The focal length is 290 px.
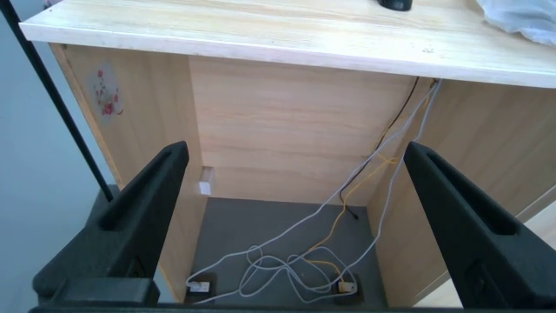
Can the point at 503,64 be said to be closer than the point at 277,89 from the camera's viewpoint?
Yes

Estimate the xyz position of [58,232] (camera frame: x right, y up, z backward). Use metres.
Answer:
(-0.822, -0.266, -1.077)

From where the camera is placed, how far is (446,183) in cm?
10.5

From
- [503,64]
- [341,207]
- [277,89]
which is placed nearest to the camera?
[503,64]

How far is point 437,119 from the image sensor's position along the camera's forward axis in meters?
0.856

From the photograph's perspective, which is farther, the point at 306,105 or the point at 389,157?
the point at 389,157

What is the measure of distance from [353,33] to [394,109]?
688 millimetres

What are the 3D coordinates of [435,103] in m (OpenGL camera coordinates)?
(0.474, 0.173, -0.863)

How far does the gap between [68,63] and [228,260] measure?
97.0cm

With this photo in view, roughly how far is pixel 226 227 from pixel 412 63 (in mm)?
1077

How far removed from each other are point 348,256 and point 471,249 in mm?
1183

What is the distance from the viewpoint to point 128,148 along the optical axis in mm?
483

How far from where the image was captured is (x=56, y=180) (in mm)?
1081

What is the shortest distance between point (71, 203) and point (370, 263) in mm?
1219

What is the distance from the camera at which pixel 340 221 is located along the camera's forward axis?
1289 millimetres

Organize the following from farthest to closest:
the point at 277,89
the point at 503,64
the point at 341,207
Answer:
the point at 341,207 → the point at 277,89 → the point at 503,64

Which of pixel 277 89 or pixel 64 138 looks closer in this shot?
pixel 277 89

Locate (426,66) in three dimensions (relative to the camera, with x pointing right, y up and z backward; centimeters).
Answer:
(15.1, 9.6, -29.1)

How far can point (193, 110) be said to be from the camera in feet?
3.107

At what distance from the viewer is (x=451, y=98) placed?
800 millimetres

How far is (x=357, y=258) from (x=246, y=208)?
1.704ft

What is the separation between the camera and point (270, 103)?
950 millimetres

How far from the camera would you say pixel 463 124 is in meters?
0.750
